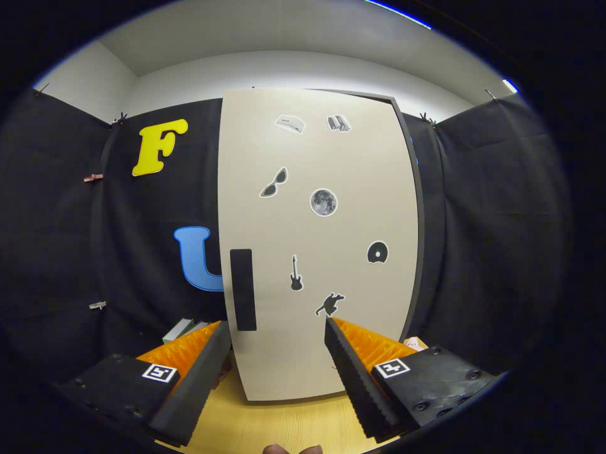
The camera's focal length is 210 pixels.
[request] depth of pixel (187, 357)
Measure in mm. Roughly is fine. Digits only.
[reply] 75
[request] Does the tall beige cabinet door at (317, 245) fall at a range of less than 400 mm from the camera?
[reply] yes
[request] Checking: how far is the tall beige cabinet door at (317, 245) from pixel (213, 277) in mm? Roughly is fine. Digits only.
[reply] 609
[request] is pixel (437, 158) further away than 600 mm from cam
[reply] yes
[request] Please report the distance between the lens and pixel (161, 136). Measure in mm. Roughly is fine. Digits only.
[reply] 710
[request] Distance, pixel (187, 357) to pixel (172, 145) in mm? Roughly is fine. Digits only.
[reply] 951
